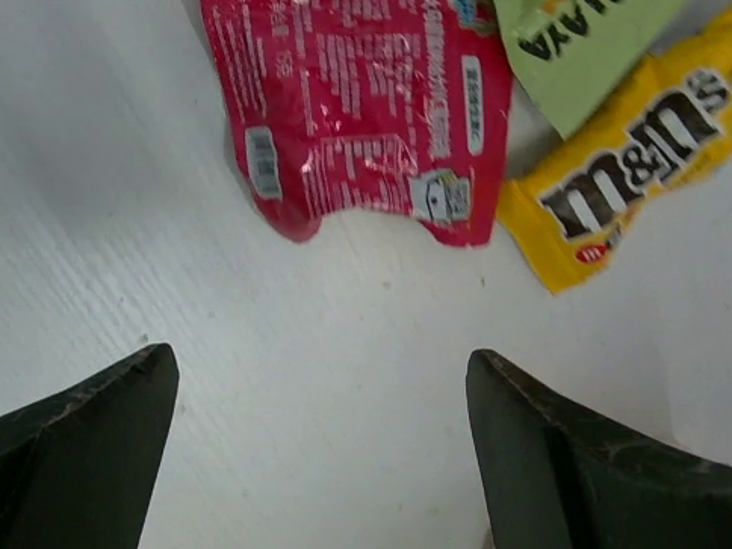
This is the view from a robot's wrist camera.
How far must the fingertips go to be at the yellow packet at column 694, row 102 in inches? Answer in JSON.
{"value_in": 6.9}
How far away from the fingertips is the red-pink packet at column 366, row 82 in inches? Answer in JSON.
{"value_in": 3.5}
